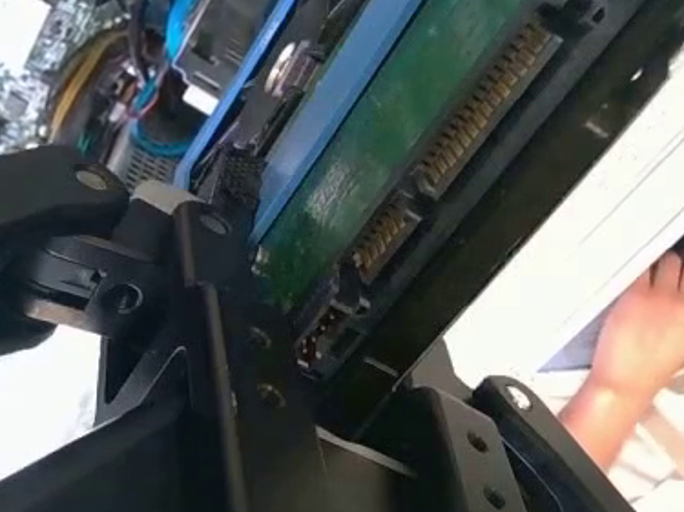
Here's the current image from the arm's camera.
point 320,157 depth value: 123 millimetres.
lens-to-point 548,476 distance: 111 millimetres.
point 181,460 z distance from camera: 76 millimetres.
range to point 630,219: 518 millimetres.
point 196,119 range from camera: 346 millimetres.
less depth (point 591,254 vs point 593,51): Point 593,51.
